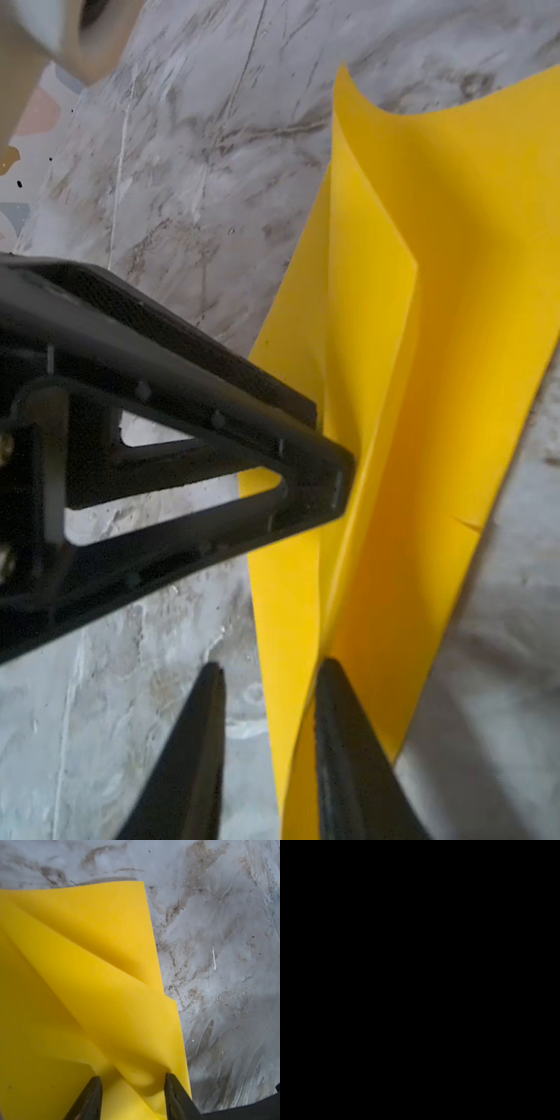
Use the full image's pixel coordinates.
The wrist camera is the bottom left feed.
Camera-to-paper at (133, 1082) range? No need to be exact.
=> approx. 10 cm
